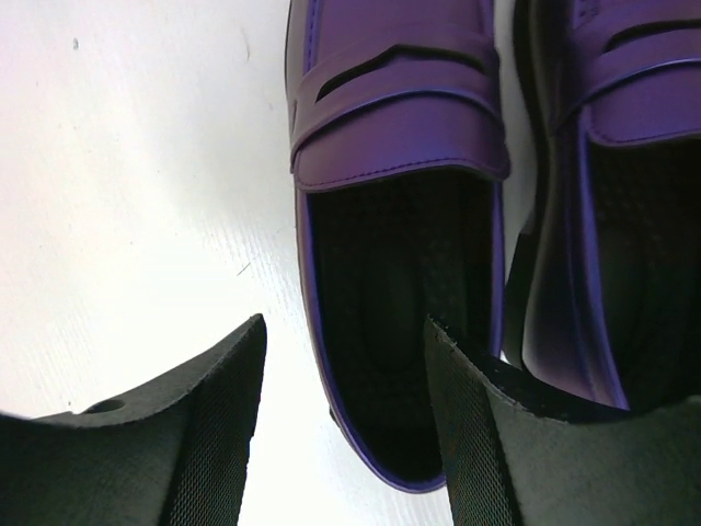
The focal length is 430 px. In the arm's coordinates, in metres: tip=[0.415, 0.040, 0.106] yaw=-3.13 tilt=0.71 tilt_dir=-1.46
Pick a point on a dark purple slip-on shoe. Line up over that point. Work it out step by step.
Dark purple slip-on shoe: pixel (400, 161)
Where the gripper would land: (358, 273)
Error right in the picture ≈ 0.020 m
Error up in the picture ≈ 0.055 m
Picture right, in the arm's axes = (cos(yaw), sin(yaw)) = (cos(-3.13), sin(-3.13)) = (-1.000, -0.012)
Picture up, in the arm's axes = (-sin(yaw), cos(yaw)) = (0.012, -1.000)
Move = error right * picture right + error up * picture up = 0.020 * (-1.000, -0.012) + 0.055 * (0.012, -1.000) = (-0.019, -0.055) m
New position = tip + move = (0.415, 0.040) + (-0.019, -0.055) = (0.396, -0.015) m
Length of the move = sqrt((-0.019)^2 + (-0.055)^2) = 0.058 m
Already lined up (within 0.02 m)? 0.058 >= 0.02, so no
